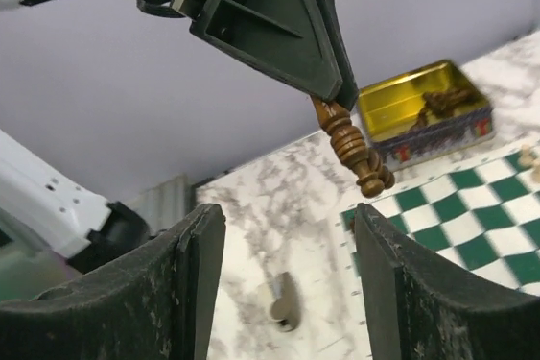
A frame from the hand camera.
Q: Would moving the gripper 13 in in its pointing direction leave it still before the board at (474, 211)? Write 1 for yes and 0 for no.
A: 0
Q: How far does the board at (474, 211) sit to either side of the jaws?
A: The side offset from the fingertips to the board at (474, 211) works out to 8.1 in right.
